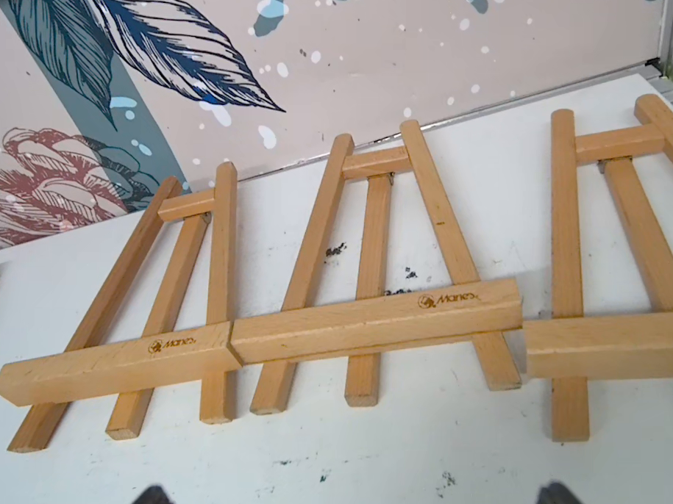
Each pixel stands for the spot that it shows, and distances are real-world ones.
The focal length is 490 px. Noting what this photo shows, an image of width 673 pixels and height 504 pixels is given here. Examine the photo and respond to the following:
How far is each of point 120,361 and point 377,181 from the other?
0.849 feet

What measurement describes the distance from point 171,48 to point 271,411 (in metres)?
0.369

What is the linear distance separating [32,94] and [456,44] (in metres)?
0.460

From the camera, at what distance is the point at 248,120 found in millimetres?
563

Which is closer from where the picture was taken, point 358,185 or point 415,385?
point 415,385

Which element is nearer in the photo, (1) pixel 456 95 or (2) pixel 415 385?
(2) pixel 415 385

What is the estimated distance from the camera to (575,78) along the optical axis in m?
0.539

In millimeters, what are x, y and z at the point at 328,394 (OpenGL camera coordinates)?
(-5, -91, -348)

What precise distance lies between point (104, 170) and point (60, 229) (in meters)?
0.110

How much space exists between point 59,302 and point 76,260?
0.188 feet

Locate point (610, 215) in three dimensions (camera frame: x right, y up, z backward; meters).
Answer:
(0.213, 0.027, -0.377)

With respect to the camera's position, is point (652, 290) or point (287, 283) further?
point (287, 283)

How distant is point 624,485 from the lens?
0.258 meters

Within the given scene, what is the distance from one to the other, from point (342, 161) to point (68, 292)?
30.4 centimetres

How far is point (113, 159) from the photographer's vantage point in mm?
588

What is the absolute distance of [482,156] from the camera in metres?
0.472

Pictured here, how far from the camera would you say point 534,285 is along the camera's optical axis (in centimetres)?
35.7

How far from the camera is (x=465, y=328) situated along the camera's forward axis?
1.026 feet

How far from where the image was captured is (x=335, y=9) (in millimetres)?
493

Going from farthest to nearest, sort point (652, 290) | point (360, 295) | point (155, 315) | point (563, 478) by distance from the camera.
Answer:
point (155, 315), point (360, 295), point (652, 290), point (563, 478)

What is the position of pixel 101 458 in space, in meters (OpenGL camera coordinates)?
(-0.167, -0.137, -0.367)

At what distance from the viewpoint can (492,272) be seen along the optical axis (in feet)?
1.238

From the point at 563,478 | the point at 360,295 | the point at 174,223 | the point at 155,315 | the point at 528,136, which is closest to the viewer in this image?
the point at 563,478
